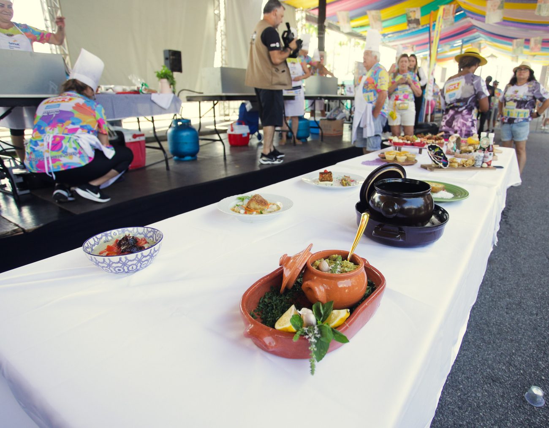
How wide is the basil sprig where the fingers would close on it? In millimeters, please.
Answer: 84
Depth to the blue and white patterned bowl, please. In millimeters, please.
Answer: 951
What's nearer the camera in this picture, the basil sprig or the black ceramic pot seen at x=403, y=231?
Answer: basil sprig
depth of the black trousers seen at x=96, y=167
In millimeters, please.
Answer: 2818
